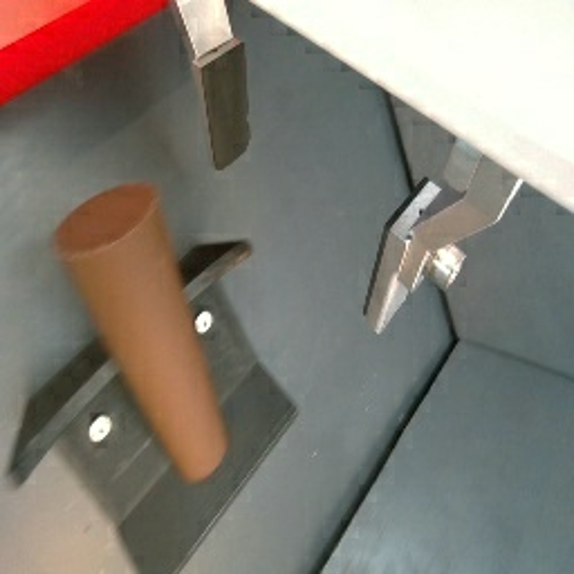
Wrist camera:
Prompt: please estimate depth for pixel x=151, y=119
Round it. Don't use digits.
Response: Twenty-two centimetres

Prompt: Report the depth value at pixel x=160, y=126. Round it. Don't use digits.
Response: Twenty-two centimetres

Prompt: Can you estimate how far pixel x=216, y=384 is from pixel x=39, y=117? Round it. Don't use digits.
Response: Sixteen centimetres

Prompt: So how far away from us is pixel x=380, y=465 in this picture? Round it. Don't use digits.
Response: Thirty-four centimetres

Prompt: What's the distance from my viewpoint to pixel x=548, y=386? Round it. Don't use digits.
Response: Thirty-seven centimetres

Prompt: depth of pixel x=288, y=350 relative to pixel x=39, y=117, how much more
Round it. Don't use digits.
Response: Nine centimetres

Prompt: Can you tell how far pixel x=216, y=384 is from the camera? Round it. Don't use digits.
Response: Twenty-four centimetres

